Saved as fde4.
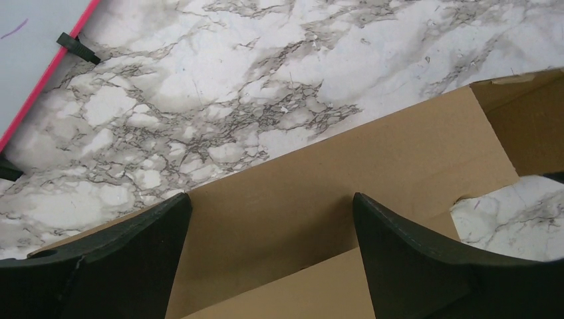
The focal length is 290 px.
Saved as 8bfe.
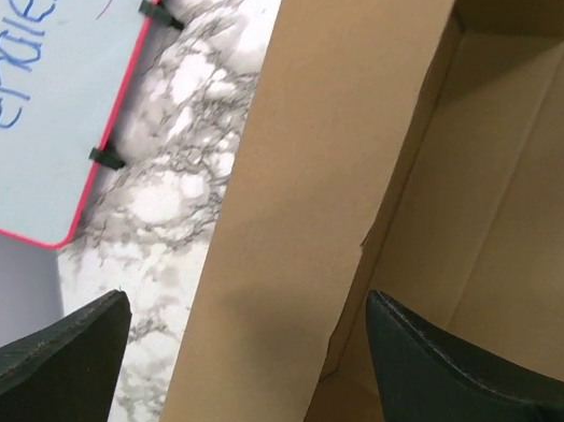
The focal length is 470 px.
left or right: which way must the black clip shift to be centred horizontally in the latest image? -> right
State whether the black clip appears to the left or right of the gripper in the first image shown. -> left
